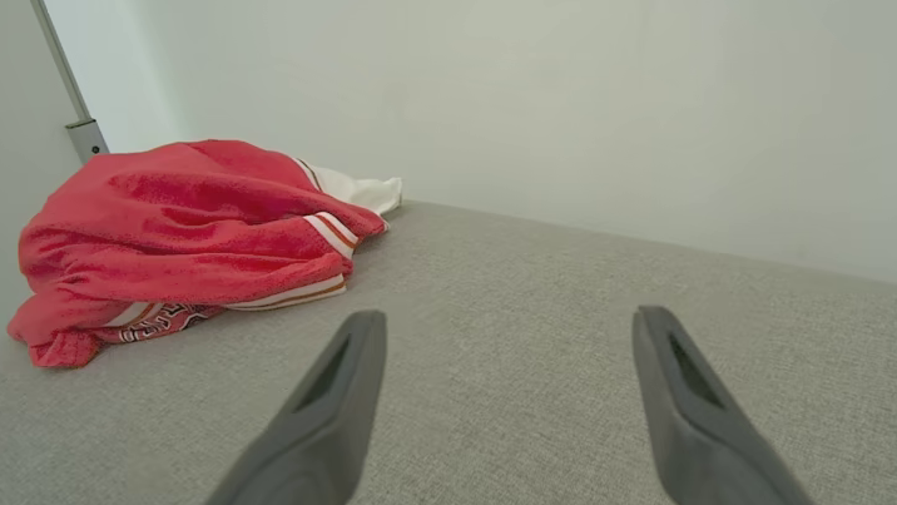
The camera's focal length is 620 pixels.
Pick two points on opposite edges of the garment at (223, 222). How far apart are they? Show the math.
Real size ≈ 24.5 cm
Endpoints: (26, 279), (375, 180)
Apparent size = √((375 - 26)² + (279 - 180)²) = 363 px
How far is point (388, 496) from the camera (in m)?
0.231
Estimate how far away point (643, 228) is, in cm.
62.6
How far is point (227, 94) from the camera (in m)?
0.922
